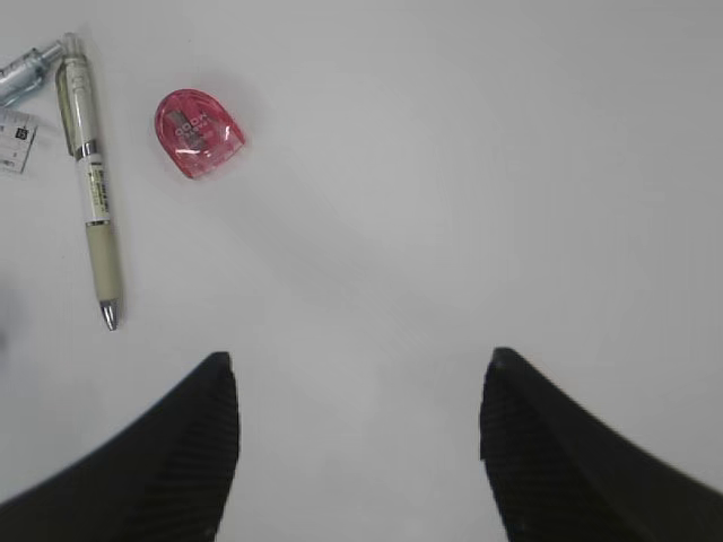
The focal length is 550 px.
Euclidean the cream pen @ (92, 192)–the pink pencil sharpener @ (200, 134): 6.0 centimeters
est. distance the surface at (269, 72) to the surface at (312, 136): 4.1 centimeters
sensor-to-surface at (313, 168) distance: 30.7 centimeters
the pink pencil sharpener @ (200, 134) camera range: 28.3 centimeters
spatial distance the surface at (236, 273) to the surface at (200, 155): 6.5 centimeters
